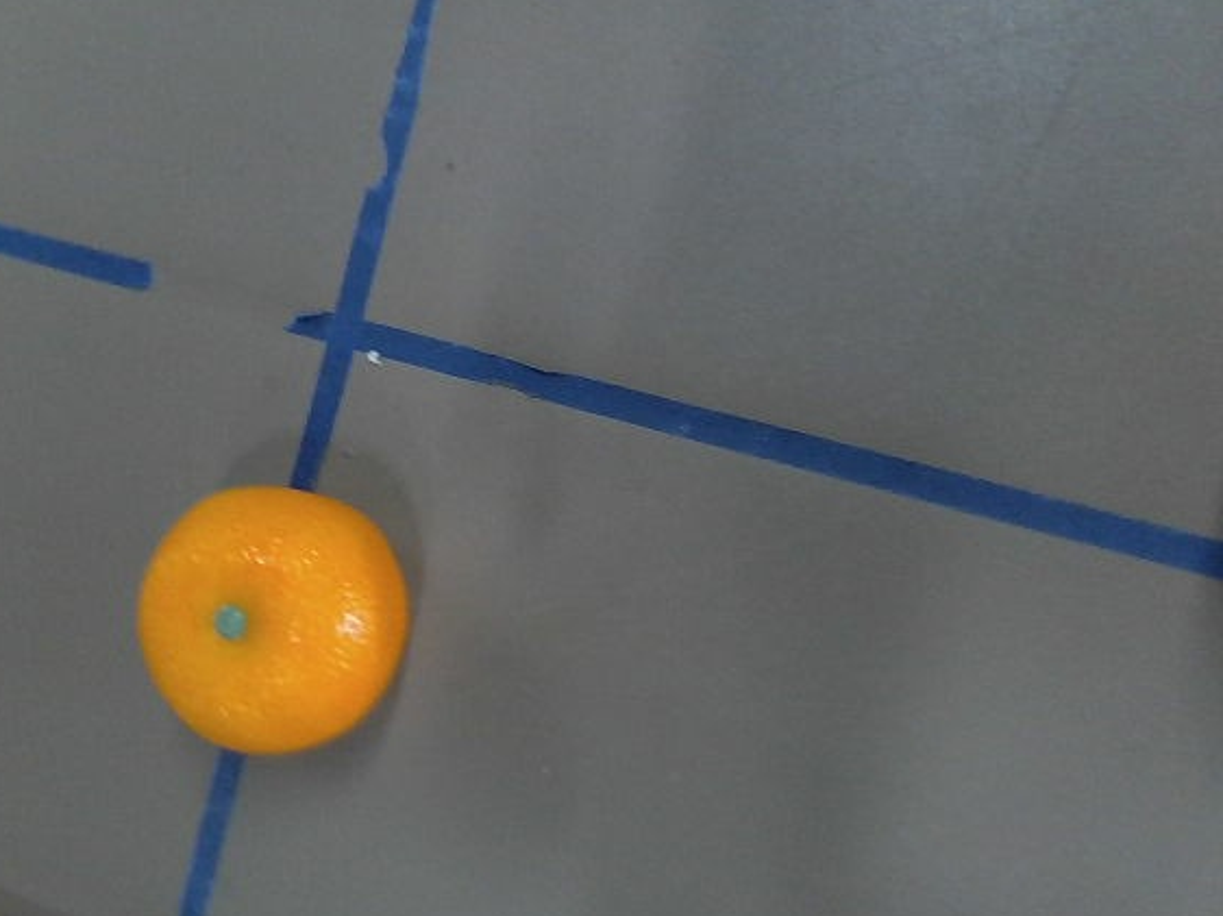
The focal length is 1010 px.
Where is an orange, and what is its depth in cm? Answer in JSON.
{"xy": [273, 592], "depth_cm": 26.9}
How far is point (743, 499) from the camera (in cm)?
29.3
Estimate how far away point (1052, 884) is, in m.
0.274
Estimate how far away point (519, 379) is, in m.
0.308
